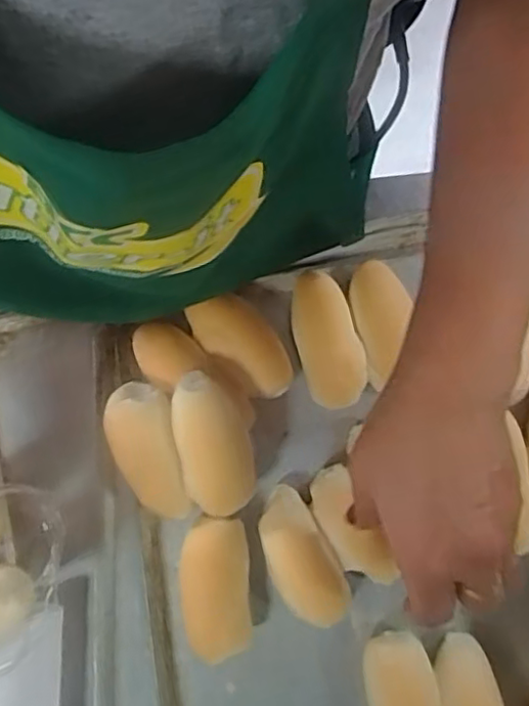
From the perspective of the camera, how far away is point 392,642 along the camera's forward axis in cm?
41.9

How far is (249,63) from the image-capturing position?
17.9cm

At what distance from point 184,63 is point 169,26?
12 mm

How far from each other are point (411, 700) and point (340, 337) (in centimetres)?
21.0

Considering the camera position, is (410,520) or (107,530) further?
(107,530)

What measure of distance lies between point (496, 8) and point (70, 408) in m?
0.340

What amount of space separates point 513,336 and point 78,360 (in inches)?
10.76

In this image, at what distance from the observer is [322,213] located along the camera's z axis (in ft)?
1.113

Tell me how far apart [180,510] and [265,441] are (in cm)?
6.7

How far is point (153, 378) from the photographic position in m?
0.414

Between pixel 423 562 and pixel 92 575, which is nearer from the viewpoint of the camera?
pixel 423 562

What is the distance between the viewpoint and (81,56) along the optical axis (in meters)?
0.162

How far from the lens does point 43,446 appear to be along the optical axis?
432 mm

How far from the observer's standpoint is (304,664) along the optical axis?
1.420ft

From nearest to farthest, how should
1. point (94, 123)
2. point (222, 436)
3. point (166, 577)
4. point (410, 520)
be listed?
1. point (94, 123)
2. point (410, 520)
3. point (222, 436)
4. point (166, 577)

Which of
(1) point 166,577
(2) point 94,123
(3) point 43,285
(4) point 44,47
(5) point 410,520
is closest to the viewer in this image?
(4) point 44,47

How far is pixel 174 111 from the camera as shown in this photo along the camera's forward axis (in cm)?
18.2

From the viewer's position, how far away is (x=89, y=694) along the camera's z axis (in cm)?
42.6

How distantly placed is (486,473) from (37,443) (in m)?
0.279

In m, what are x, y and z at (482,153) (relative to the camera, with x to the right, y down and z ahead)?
(0.101, -0.093, 0.292)

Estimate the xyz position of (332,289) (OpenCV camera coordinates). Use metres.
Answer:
(0.043, -0.043, 0.419)

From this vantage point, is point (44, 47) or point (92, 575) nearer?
point (44, 47)

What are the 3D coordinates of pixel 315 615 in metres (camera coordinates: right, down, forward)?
(0.029, 0.150, 0.408)
